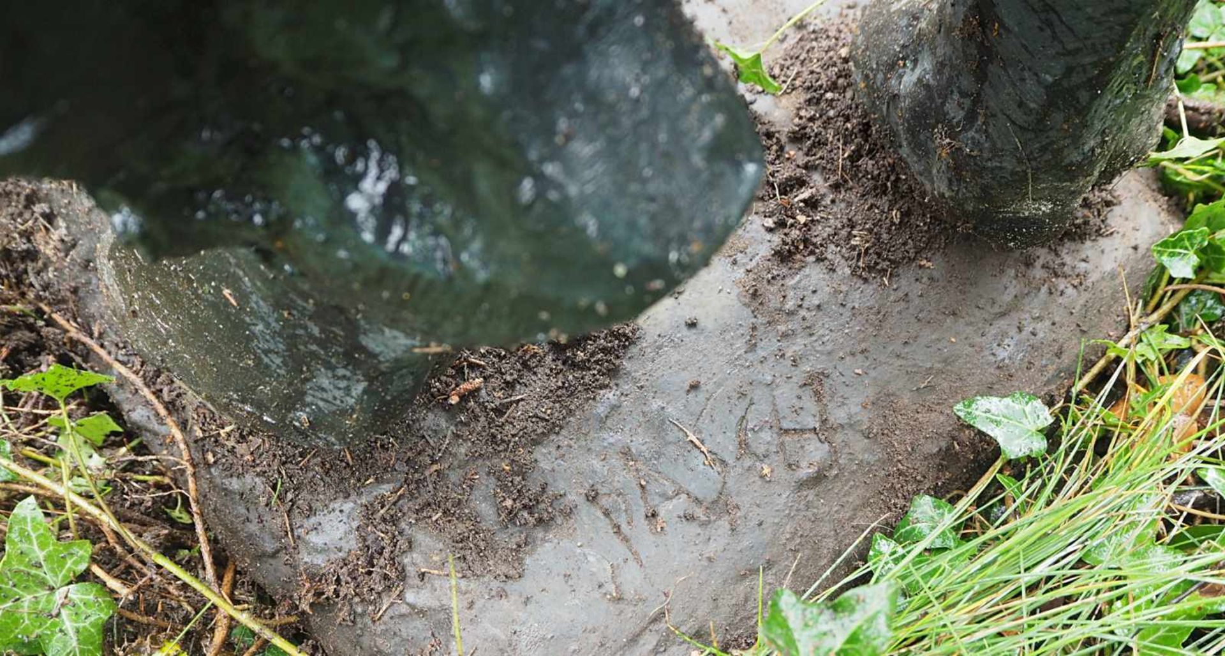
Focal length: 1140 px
- Judging by the image, how wide do you think the small stick at <169, 423> is?
- 0.4 cm
- Give an estimate of the distance between the ivy leaf at <1010, 422> and the ivy stem at <1134, 335>.
A) 8.0 cm
B) 17.4 cm
- A) 8.0 cm
